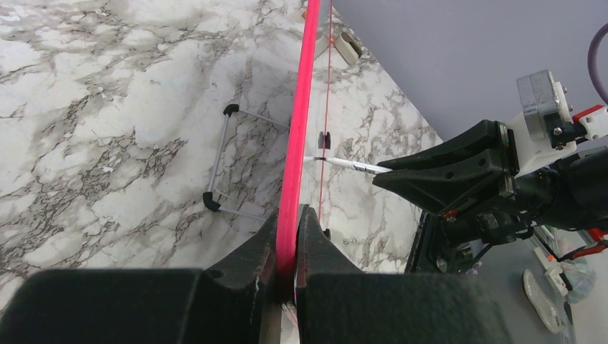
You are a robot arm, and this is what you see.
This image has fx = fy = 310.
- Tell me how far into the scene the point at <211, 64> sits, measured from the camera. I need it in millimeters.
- About 438mm.
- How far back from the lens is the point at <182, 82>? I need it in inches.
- About 15.6in.
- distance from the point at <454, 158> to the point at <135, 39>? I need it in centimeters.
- About 39.7cm.
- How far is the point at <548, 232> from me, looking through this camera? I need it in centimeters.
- About 86.0cm.
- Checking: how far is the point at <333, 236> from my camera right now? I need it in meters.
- About 0.451m.
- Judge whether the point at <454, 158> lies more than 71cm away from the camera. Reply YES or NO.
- NO.
